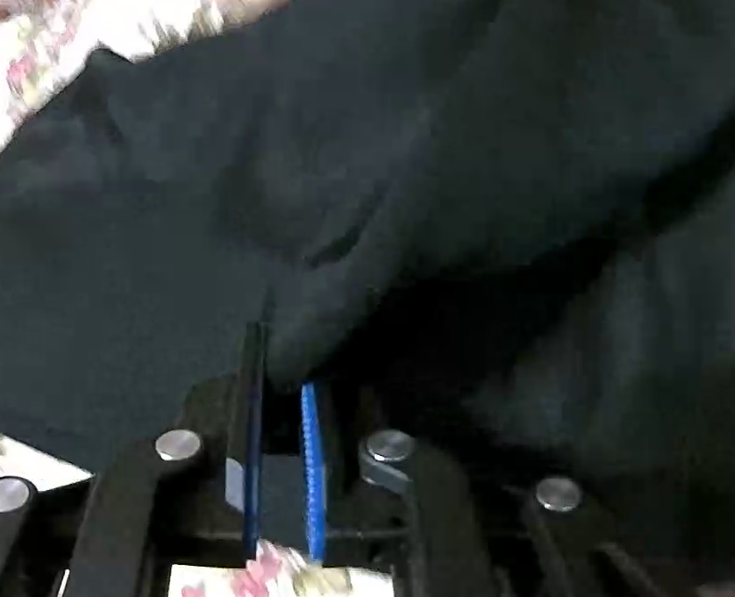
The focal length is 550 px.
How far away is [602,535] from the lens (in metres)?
0.071

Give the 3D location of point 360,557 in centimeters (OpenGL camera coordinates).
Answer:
(0.0, -3.9, -7.6)

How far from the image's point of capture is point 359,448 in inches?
3.51

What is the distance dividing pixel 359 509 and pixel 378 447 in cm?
1.2

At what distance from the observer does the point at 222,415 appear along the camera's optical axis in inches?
3.84

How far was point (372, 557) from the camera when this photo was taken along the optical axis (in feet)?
0.252

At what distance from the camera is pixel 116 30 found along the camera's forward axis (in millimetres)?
402

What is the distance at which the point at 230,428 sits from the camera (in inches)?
3.69

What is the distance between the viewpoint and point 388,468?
0.083 meters

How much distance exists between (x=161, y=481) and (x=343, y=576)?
0.337 feet

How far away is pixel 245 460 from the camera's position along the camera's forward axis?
8.7 cm

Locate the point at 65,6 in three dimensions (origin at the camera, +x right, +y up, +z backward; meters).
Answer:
(-0.367, 0.355, -0.529)

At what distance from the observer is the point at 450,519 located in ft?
0.241

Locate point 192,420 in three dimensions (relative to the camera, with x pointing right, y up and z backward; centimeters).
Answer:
(-3.1, -2.3, -9.5)
